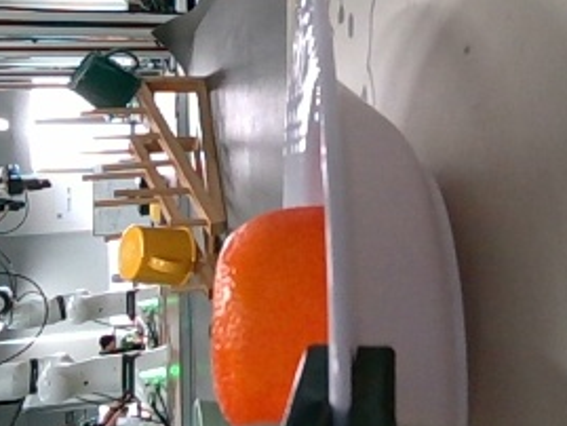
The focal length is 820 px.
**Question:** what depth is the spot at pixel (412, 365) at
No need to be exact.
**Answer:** 7 inches

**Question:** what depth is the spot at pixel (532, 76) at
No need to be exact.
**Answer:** 7 inches

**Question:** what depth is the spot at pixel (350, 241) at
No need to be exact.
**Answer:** 7 inches

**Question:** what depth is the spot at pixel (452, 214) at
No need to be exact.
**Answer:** 9 inches

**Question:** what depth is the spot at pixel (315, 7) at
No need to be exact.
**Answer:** 8 inches

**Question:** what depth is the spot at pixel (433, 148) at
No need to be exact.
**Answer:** 10 inches

